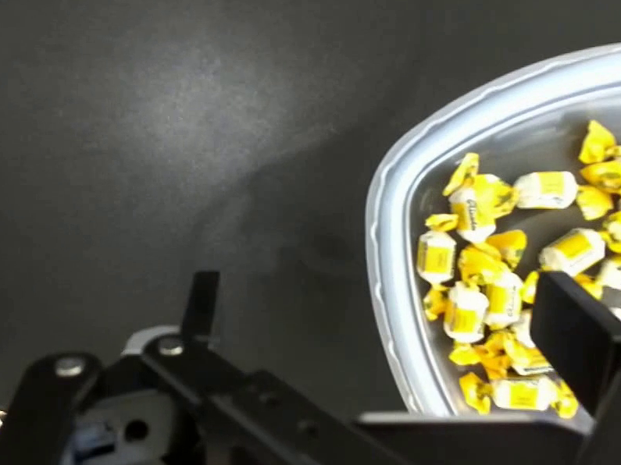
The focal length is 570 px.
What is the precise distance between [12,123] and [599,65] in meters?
0.264

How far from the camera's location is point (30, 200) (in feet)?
0.935

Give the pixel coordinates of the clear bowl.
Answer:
(390, 217)

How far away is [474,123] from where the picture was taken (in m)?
0.236

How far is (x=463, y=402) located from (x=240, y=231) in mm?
142

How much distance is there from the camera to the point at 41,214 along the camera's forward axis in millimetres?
286

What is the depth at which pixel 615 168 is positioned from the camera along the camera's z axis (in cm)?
28.6

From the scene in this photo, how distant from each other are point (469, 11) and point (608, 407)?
0.219 m

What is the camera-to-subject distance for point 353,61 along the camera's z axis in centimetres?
27.3

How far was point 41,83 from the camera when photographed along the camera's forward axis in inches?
10.89

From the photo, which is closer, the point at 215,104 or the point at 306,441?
the point at 306,441

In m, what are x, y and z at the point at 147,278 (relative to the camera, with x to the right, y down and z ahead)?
(-0.084, 0.023, 0.289)

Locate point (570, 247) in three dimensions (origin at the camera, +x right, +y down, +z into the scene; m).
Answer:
(0.129, 0.008, 0.296)

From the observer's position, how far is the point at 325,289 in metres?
0.288

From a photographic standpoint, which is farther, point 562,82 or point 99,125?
point 99,125

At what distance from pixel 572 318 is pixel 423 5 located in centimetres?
17.7

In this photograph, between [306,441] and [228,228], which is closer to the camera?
[306,441]

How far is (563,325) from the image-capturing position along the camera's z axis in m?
0.148
